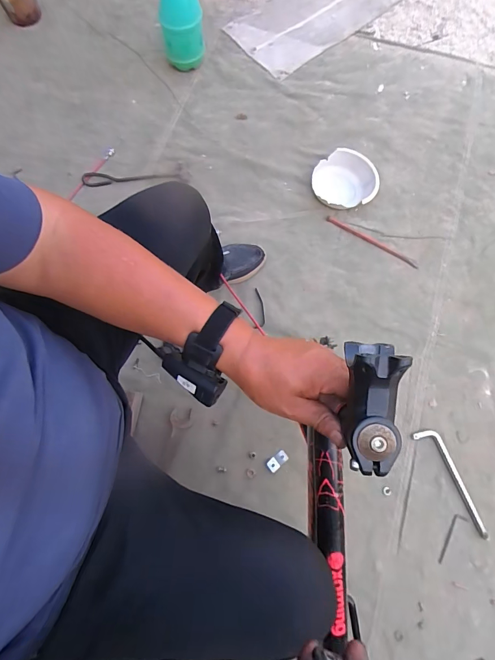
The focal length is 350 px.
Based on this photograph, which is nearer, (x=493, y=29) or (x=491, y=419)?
(x=491, y=419)

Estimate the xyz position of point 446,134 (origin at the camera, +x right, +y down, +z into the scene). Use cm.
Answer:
(58.9, -58.2, 103.7)

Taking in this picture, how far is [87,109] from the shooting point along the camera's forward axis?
40.37 inches

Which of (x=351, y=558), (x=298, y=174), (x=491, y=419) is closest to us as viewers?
(x=351, y=558)

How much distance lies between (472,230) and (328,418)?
941mm

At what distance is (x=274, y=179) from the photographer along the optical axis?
99.7 centimetres

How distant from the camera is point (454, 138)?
1.04 meters

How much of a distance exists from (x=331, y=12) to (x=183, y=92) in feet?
1.85

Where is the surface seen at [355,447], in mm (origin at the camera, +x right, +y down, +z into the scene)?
(82, 89, 277)

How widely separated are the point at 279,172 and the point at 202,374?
32.65 inches

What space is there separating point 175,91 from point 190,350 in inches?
41.82

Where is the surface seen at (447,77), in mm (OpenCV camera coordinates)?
(626, -797, 1088)

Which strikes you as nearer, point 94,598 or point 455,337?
point 94,598

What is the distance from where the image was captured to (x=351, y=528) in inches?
31.49

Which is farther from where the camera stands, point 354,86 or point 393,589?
point 354,86

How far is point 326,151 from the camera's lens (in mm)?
1000

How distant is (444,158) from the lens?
3.351ft

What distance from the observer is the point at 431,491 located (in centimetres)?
84.1

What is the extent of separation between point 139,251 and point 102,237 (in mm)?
36

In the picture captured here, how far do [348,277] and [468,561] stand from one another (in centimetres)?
69.7

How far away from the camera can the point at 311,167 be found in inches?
39.64

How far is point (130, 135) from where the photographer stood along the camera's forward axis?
3.313 feet

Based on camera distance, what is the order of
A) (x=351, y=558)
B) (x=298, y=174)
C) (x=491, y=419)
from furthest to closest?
(x=298, y=174) > (x=491, y=419) > (x=351, y=558)
